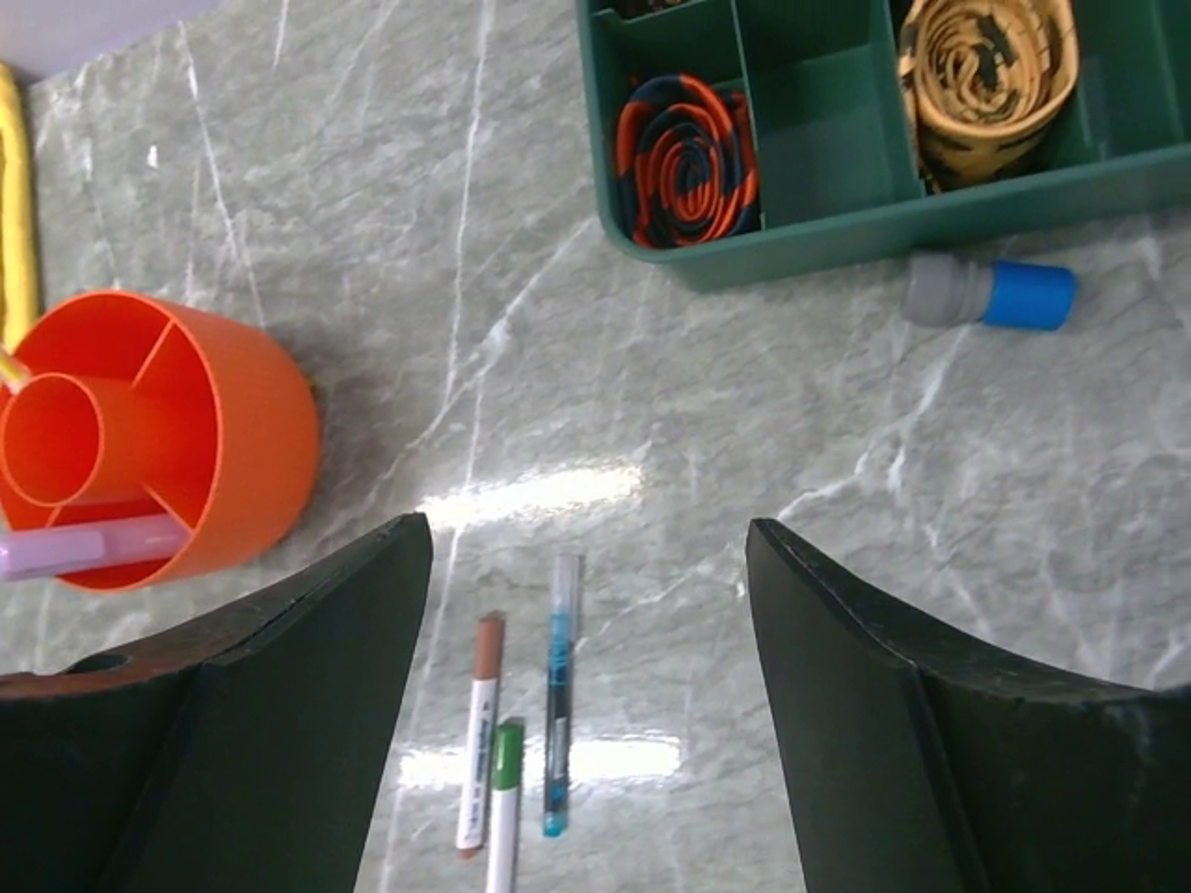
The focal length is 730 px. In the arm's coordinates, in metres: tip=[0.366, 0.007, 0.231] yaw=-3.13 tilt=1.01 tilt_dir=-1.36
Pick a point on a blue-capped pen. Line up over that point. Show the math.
Blue-capped pen: pixel (568, 566)
Where the gripper would land: (741, 526)
Gap right in the image ≈ -0.087 m
Gap up in the image ≈ -0.021 m
Image right, in the arm's axes = (cos(yaw), sin(yaw)) = (cos(-3.13), sin(-3.13)) = (-1.000, -0.012)
Image up, in the arm's axes = (-sin(yaw), cos(yaw)) = (0.012, -1.000)
Move = gap right × image right + gap up × image up = -0.087 × (-1.000, -0.012) + (-0.021) × (0.012, -1.000) = (0.087, 0.022) m
Target = tip + move = (0.366, 0.007) + (0.087, 0.022) = (0.453, 0.029) m
Distance to move = √(0.087² + 0.022²) = 0.090 m
Already lined up (within 0.02 m)? 0.090 ≥ 0.02, so no
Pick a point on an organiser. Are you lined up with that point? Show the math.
Organiser: pixel (845, 134)
Where the gripper would land: (741, 526)
Gap right in the image ≈ 0.054 m
Gap up in the image ≈ 0.189 m
Image right, in the arm's axes = (cos(yaw), sin(yaw)) = (cos(-3.13), sin(-3.13)) = (-1.000, -0.012)
Image up, in the arm's axes = (-sin(yaw), cos(yaw)) = (0.012, -1.000)
Move = gap right × image right + gap up × image up = 0.054 × (-1.000, -0.012) + 0.189 × (0.012, -1.000) = (-0.052, -0.190) m
Target = tip + move = (0.366, 0.007) + (-0.052, -0.190) = (0.314, -0.183) m
Distance to move = √((-0.052)² + (-0.190)²) = 0.197 m
Lined up (within 0.02 m)? 0.197 ≥ 0.02, so no
